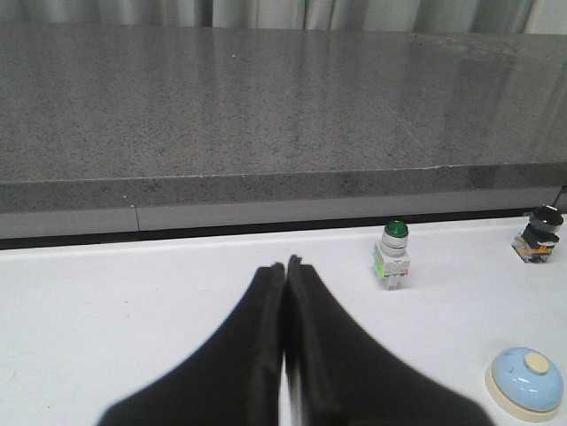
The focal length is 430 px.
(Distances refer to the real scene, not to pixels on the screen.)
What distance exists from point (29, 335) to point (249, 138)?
330mm

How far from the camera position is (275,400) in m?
0.08

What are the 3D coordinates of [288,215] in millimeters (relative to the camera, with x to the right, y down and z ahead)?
(5, 29, 567)

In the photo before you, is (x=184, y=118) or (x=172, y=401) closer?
(x=172, y=401)

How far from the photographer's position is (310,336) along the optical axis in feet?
0.27

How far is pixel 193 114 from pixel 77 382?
14.82 inches

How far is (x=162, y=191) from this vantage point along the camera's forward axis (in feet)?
1.65

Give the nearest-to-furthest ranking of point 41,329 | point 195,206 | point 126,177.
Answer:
point 41,329, point 126,177, point 195,206

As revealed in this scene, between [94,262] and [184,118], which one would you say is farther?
[184,118]

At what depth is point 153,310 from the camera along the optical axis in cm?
45.8

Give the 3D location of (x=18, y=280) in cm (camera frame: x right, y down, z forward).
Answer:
(-29.3, 9.5, 48.2)

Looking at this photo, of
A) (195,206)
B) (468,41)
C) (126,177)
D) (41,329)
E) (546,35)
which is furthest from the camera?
(546,35)

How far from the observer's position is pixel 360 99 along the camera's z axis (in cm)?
70.5

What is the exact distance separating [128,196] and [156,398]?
468 mm

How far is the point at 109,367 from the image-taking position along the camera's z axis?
1.321ft

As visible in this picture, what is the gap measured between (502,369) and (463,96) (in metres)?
0.48

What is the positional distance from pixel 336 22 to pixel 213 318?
0.84 m

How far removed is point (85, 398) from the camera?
37.8cm

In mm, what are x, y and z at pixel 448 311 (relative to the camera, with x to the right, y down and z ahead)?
(178, 127, 474)

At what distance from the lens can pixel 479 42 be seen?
40.17 inches

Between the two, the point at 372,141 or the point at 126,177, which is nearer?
the point at 126,177

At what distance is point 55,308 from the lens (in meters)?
0.45
